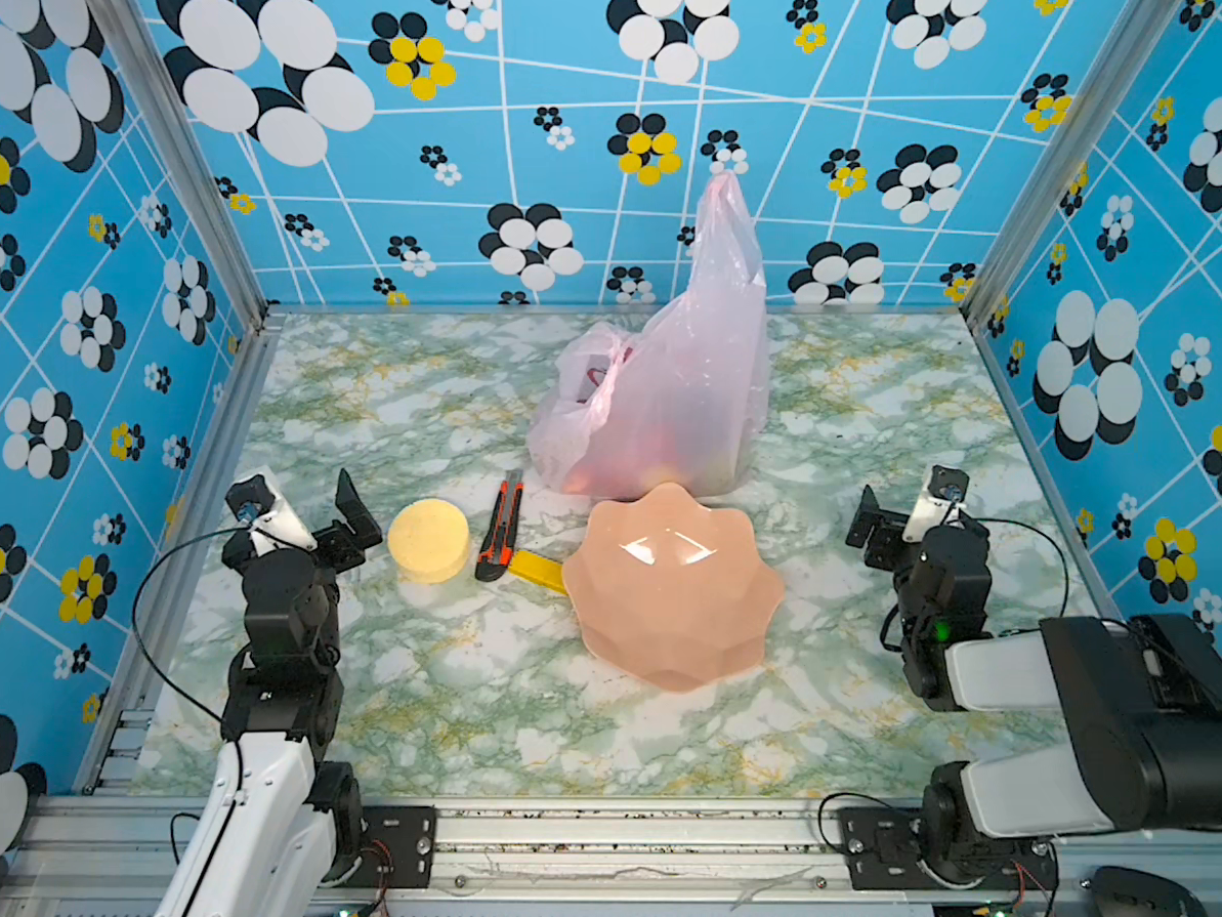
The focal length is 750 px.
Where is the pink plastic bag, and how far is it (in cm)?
(670, 401), 90.1 cm
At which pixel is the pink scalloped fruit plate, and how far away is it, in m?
(668, 588), 0.927 m
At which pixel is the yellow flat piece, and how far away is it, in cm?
(532, 568), 93.8 cm
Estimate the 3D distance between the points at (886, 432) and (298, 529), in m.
0.804
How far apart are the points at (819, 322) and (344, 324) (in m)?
0.770
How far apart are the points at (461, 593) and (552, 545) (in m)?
0.129
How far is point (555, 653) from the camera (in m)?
0.881
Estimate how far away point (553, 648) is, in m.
0.887
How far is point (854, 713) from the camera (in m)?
0.837
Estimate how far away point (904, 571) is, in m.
0.797
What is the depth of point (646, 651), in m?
0.863
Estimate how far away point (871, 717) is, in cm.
83.5
